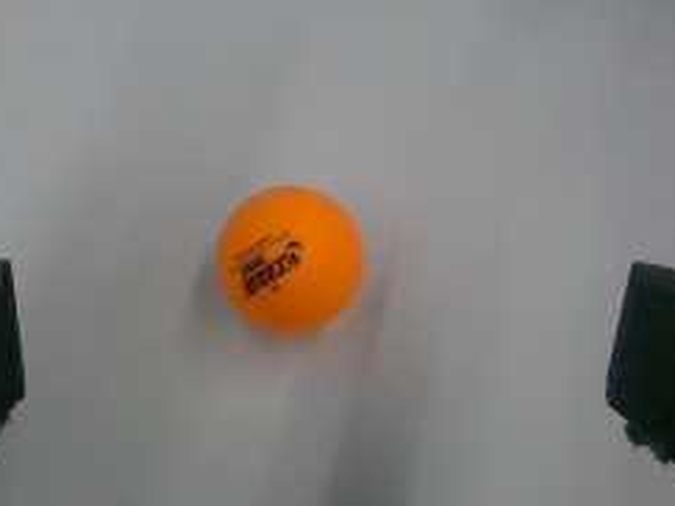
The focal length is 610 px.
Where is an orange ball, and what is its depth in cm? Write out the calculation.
Pixel: (293, 248)
Opposite edges: (218, 258), (362, 258)
Size in the image = 362 - 218 = 144 px
Physical size ≈ 3.8 cm
Distance = focal length * physical size / size in the image = 610 * 3.8 / 144 = 16.1 cm
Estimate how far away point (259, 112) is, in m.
0.216
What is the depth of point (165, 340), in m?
0.189
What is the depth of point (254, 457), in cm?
17.2
